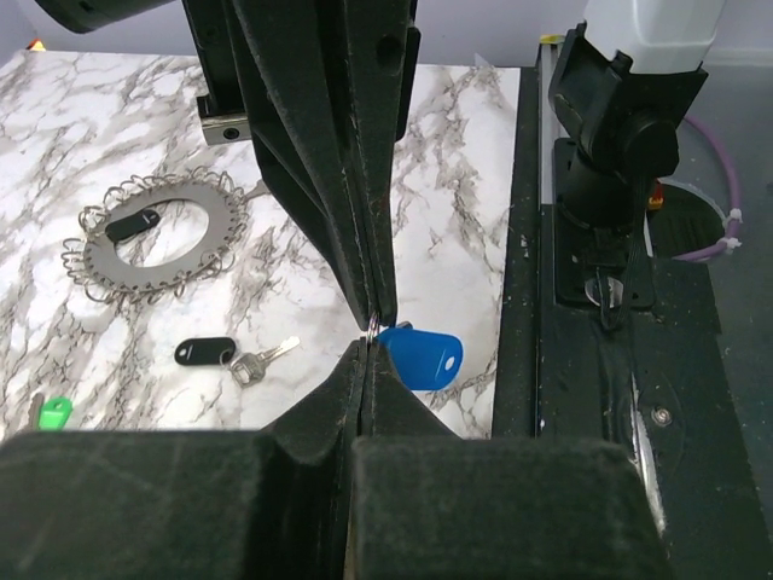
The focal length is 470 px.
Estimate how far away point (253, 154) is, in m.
0.493
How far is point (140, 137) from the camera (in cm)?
52.8
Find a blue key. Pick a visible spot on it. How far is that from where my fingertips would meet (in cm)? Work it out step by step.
Where the fingertips would meet: at (369, 355), depth ≈ 14.9 cm
Blue key: at (425, 357), depth ≈ 16.4 cm
Ahead = object depth − fingertip depth = 16.4 − 14.9 = 1.5 cm
Right of the fingertips ≈ 1.9 cm
Down from the fingertips ≈ 0.3 cm
Straight-line distance = √(ahead² + right² + down²) = √(1.5² + 1.9² + 0.3²) = 2.4 cm
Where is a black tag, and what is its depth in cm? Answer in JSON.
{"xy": [195, 351], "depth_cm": 35.0}
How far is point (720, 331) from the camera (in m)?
0.333
